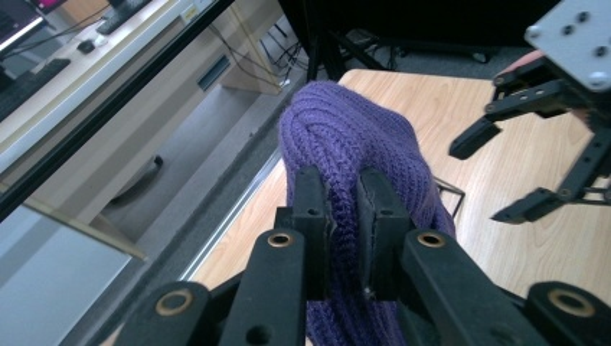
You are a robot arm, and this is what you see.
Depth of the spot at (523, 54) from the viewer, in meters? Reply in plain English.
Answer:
1.33 metres or so.
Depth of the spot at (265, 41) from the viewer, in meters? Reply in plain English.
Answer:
2.14 metres or so.
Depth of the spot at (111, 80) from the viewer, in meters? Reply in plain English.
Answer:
1.18 metres or so.
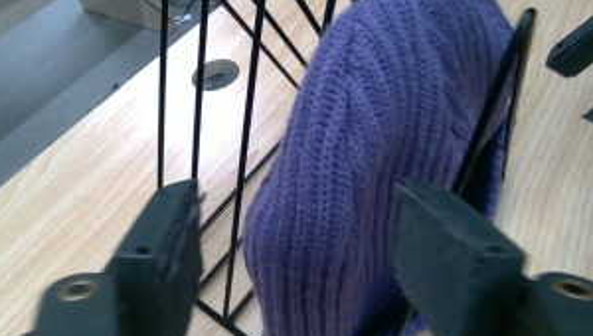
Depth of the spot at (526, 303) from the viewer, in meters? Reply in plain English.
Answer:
0.07 metres or so.
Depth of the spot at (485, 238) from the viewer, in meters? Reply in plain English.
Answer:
0.08 metres or so.
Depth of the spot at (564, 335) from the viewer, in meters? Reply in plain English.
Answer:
0.06 metres or so.
